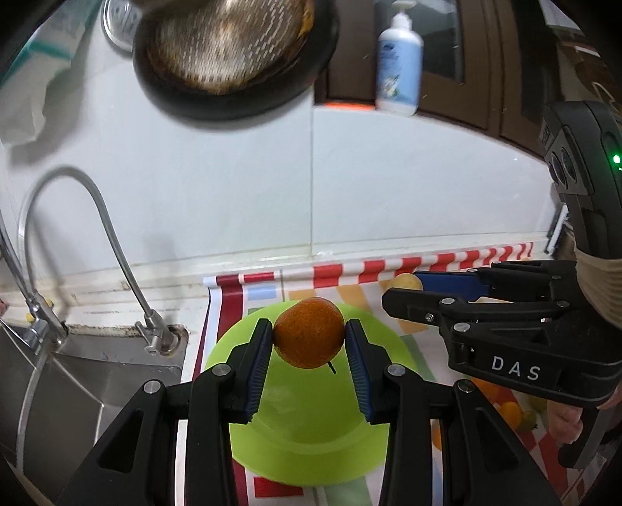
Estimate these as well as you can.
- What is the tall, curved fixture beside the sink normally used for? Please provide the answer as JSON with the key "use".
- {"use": "dispensing water"}
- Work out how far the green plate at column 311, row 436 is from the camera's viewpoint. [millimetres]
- 176 millimeters.
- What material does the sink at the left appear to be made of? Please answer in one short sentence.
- The sink appears to be made of metal.
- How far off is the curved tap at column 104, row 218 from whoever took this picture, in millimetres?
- 162 millimeters.
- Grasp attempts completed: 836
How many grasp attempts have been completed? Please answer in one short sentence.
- A total of 836 grasp attempts have been completed.
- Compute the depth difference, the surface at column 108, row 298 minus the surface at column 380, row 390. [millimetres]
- 233 millimeters.
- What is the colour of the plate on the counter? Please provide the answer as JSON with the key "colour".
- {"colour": "green"}
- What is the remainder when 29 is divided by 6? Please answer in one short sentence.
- The remainder is 5.
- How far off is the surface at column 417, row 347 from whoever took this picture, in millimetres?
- 259 millimeters.
